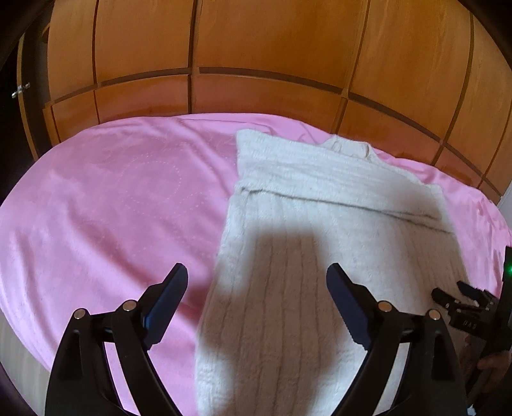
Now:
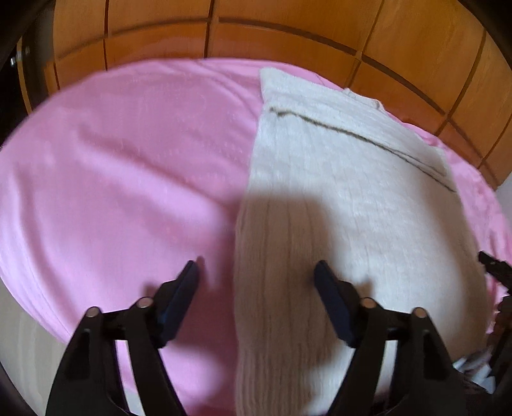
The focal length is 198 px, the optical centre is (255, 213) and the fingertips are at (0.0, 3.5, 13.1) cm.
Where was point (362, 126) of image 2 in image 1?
[343, 191]
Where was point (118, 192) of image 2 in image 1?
[101, 290]
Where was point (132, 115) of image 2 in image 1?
[113, 195]
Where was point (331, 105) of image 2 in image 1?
[308, 171]
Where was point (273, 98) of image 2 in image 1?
[245, 174]
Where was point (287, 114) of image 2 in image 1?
[260, 192]
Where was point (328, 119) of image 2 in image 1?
[304, 192]
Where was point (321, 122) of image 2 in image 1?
[296, 196]
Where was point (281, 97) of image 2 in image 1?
[253, 172]
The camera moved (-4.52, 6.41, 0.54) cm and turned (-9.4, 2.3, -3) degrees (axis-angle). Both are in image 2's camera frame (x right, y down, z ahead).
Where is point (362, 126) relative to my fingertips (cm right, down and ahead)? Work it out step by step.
In image 1: (343, 191)
Lens distortion: too large to triangulate
Depth ≈ 24.0 cm
Right of the camera ≈ 15.9 cm
Down from the camera ≈ -13.0 cm
From the fingertips = (right, down, depth) - fingertips = (15.9, -13.0, 24.0) - (0.0, 3.5, 13.1) = (15.9, -16.5, 10.9) cm
Between the fingers? no
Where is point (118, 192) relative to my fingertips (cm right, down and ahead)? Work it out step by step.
In image 1: (101, 290)
Lens distortion: too large to triangulate
Depth ≈ 15.1 cm
Right of the camera ≈ -12.6 cm
Down from the camera ≈ -2.0 cm
From the fingertips = (right, down, depth) - fingertips = (-12.6, -2.0, 15.1) - (0.0, 3.5, 13.1) = (-12.6, -5.5, 2.0) cm
Between the fingers? no
